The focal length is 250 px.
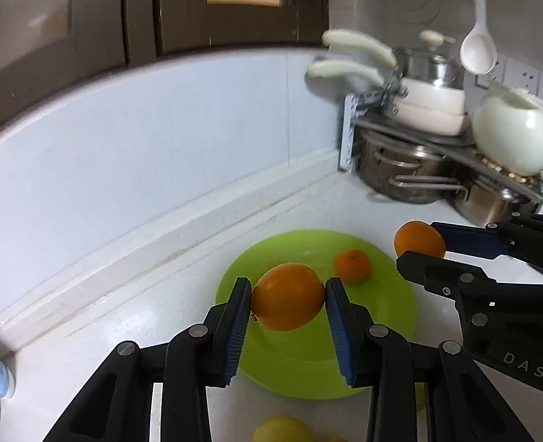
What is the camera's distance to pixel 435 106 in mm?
307

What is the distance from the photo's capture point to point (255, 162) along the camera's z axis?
0.38 meters

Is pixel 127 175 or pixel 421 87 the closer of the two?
pixel 127 175

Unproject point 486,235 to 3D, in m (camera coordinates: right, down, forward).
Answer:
(0.125, 0.009, 0.106)

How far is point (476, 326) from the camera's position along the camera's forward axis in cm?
6.1

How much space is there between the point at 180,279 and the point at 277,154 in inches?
9.70

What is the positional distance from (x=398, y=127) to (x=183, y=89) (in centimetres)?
33.7

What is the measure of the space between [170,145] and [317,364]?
0.29 m

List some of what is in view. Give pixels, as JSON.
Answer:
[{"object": "lime-green plate", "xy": [380, 319]}]

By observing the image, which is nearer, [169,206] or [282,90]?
[169,206]

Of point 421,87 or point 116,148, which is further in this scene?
point 421,87

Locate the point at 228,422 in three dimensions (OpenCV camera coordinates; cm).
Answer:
(-4.2, 18.0, 16.9)

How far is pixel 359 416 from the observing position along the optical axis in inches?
6.43

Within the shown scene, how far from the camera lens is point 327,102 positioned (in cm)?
41.9

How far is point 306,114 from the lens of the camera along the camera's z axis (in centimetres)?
40.2

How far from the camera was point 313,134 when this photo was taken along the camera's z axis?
0.43m

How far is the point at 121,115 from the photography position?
0.22 meters

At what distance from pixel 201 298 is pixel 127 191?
15.8 cm
